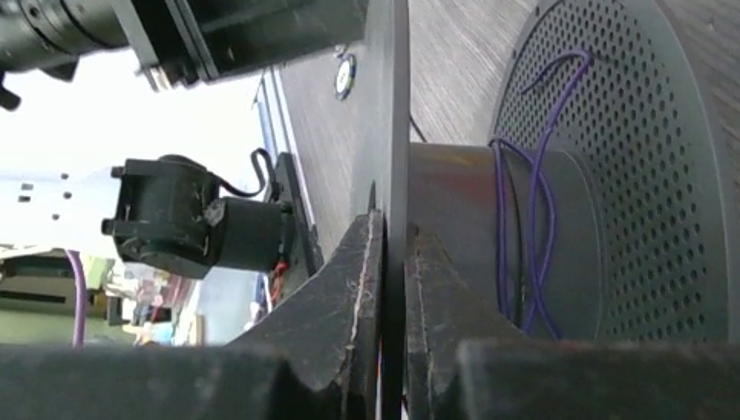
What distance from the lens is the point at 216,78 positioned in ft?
0.92

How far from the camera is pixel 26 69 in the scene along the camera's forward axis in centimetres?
33.0

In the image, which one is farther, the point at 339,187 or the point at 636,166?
the point at 339,187

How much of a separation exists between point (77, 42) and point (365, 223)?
22.0 cm

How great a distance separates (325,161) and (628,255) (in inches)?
16.24

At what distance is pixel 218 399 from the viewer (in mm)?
34

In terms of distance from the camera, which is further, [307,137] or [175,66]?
[307,137]

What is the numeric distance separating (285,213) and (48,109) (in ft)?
1.30

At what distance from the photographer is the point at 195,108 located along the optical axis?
2.812 feet

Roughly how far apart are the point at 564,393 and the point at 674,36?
150 millimetres

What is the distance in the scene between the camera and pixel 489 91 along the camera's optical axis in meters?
0.34

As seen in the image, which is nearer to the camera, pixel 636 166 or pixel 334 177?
pixel 636 166

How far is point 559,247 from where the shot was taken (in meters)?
0.19

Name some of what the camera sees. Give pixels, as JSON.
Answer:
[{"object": "thin purple wire", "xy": [529, 203]}]

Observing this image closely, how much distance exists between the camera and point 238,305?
29.82 inches

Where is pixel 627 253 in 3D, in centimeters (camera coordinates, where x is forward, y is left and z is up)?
(17.7, -7.0, -1.2)

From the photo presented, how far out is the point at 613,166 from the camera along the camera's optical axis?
0.600 feet

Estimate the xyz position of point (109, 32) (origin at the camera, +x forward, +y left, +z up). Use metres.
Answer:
(0.290, 0.114, 0.078)
